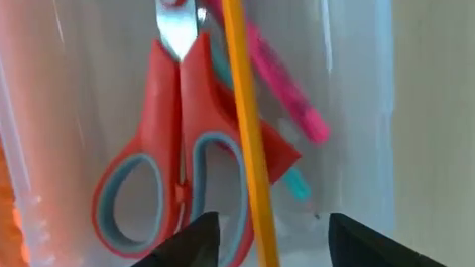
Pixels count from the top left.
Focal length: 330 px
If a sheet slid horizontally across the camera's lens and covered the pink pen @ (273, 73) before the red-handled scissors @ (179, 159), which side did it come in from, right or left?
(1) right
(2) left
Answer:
1
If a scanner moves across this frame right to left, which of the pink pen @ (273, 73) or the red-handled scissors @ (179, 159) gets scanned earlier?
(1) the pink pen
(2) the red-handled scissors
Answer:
1
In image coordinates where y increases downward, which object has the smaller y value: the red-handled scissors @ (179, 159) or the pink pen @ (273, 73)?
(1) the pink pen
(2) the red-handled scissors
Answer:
1
